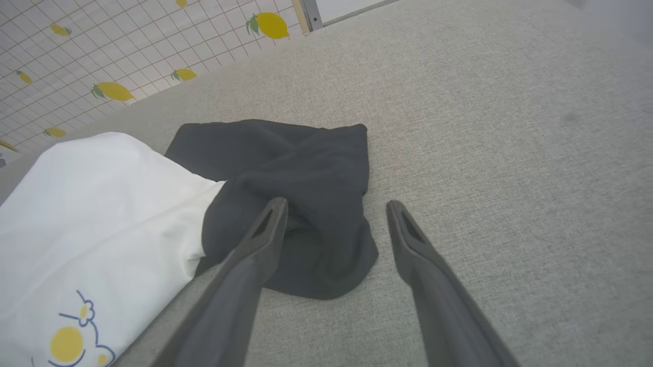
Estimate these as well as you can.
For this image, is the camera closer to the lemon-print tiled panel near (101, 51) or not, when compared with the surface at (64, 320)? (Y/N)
N.
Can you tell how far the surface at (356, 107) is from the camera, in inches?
9.4 in.
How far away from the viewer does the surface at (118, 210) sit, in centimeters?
22.3 cm.
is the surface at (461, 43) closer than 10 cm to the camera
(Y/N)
N.
